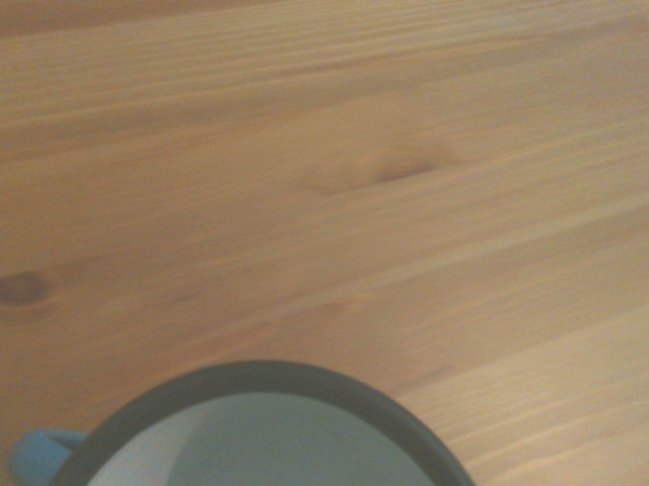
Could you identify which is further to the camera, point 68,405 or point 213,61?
point 213,61

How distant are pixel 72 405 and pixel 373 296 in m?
0.13

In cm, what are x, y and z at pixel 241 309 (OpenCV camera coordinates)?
(-3.3, 2.5, 25.7)

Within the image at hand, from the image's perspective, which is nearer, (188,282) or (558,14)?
(188,282)

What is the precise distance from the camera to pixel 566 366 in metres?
0.28

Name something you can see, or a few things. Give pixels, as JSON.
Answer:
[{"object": "mug", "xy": [264, 435]}]

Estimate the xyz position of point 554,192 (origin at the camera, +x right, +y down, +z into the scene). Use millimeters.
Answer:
(115, -29, 305)

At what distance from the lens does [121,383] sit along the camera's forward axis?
0.785 ft

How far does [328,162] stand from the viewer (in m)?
0.29

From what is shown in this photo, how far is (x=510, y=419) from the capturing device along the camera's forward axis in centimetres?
26.4

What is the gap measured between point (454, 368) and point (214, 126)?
153 mm

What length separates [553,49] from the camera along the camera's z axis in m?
0.34

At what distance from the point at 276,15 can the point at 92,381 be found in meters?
0.19

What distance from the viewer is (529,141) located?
31.4 cm

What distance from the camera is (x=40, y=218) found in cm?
25.3

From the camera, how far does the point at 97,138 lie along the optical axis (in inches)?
10.59

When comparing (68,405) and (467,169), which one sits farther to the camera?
(467,169)

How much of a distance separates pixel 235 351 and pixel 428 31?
0.640 feet
